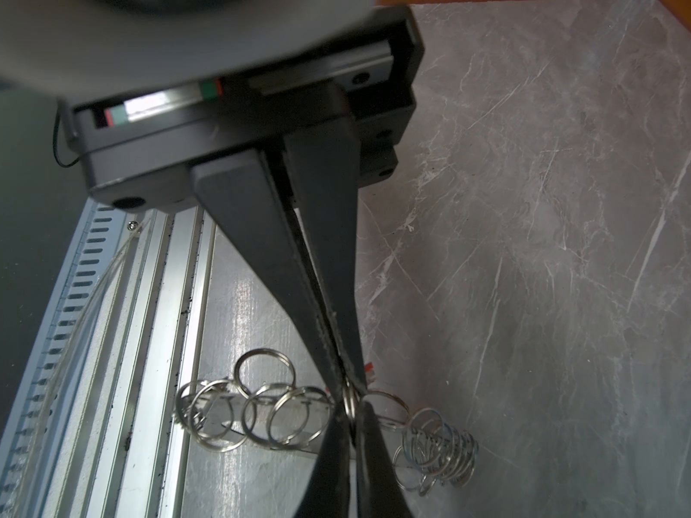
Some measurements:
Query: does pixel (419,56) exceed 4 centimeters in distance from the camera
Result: yep
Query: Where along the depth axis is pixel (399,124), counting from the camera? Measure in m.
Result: 0.107 meters
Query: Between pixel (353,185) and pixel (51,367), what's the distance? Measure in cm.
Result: 30.8 centimeters
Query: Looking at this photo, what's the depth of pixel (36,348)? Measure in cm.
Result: 25.1 centimeters
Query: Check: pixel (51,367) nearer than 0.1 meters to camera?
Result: nope
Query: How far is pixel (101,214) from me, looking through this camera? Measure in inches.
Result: 12.0 inches
